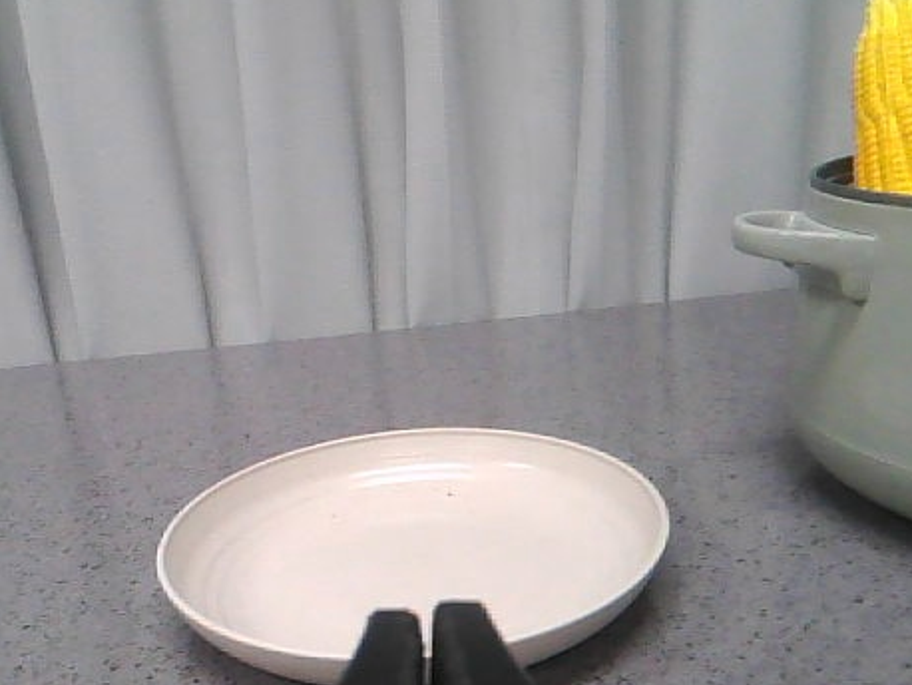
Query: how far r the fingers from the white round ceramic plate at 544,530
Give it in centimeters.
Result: 29.8
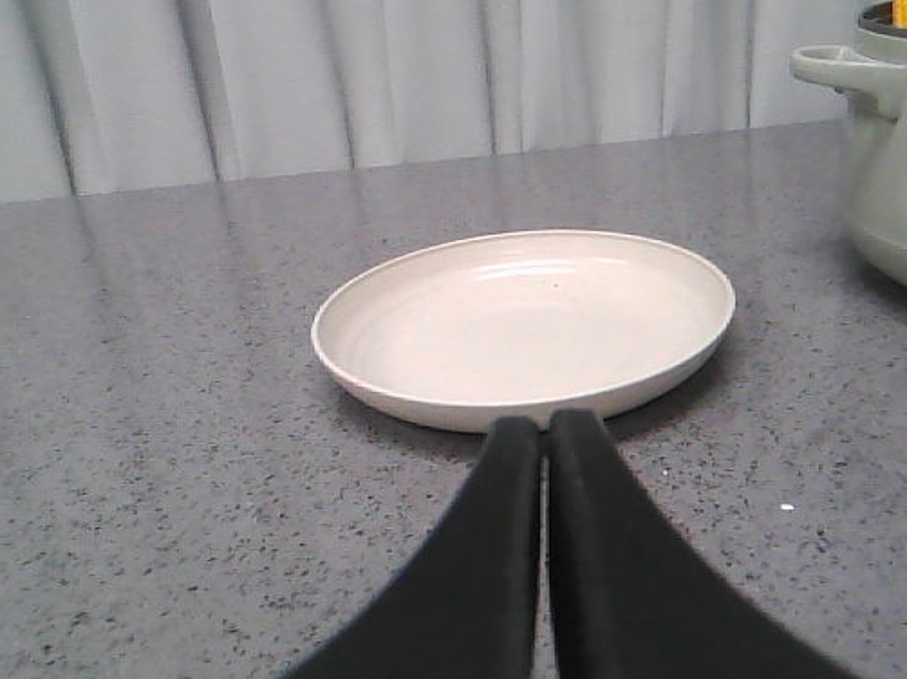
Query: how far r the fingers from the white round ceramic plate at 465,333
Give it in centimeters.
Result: 32.4
